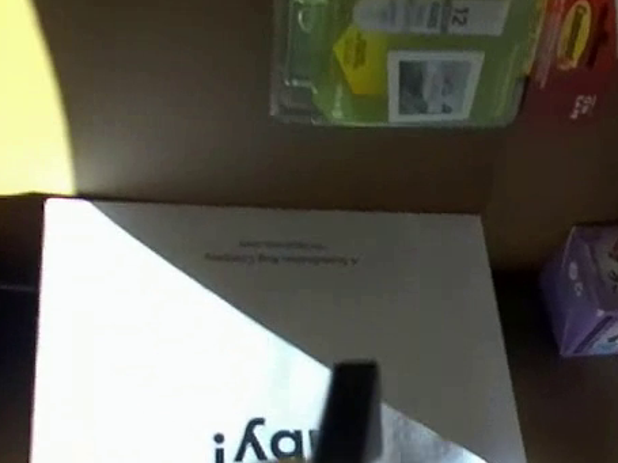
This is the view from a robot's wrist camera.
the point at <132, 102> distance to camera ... 50 cm
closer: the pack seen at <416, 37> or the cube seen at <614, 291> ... the pack
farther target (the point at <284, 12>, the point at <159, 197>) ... the point at <159, 197>
